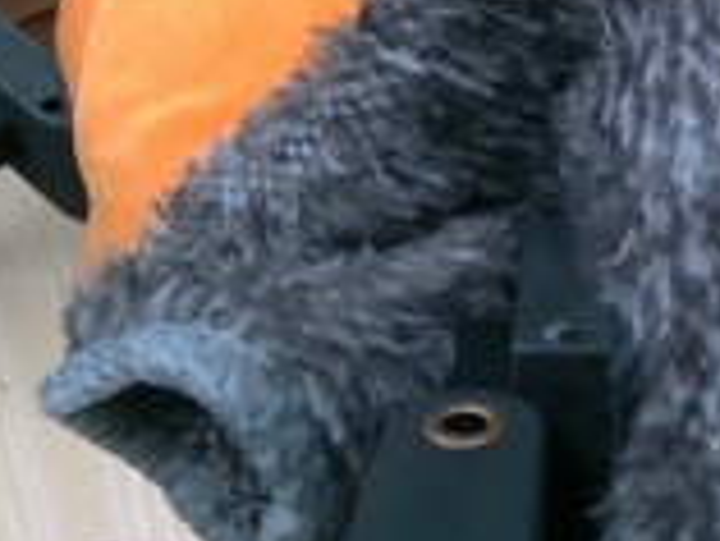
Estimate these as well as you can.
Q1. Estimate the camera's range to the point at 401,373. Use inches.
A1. 3.5 inches

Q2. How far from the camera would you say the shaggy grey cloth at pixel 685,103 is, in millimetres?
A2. 74 millimetres

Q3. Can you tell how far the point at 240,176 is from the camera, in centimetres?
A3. 9.3 centimetres

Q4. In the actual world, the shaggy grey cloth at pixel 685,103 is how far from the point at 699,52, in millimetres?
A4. 4 millimetres

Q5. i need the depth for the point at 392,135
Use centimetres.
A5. 9.0 centimetres

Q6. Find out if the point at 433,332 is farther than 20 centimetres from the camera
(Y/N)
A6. N

